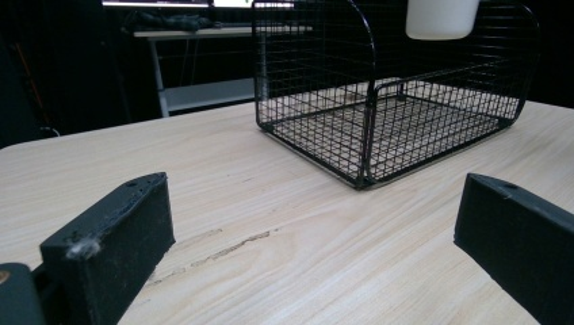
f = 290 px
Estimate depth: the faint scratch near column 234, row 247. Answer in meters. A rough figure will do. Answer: 0.21
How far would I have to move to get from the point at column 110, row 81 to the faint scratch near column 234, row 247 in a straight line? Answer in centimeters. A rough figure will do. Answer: 156
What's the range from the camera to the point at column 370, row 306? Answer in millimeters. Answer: 168
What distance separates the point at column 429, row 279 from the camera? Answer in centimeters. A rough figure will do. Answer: 18
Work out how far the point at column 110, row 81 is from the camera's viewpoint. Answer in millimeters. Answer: 1444
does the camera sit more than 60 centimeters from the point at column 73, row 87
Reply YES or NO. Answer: YES
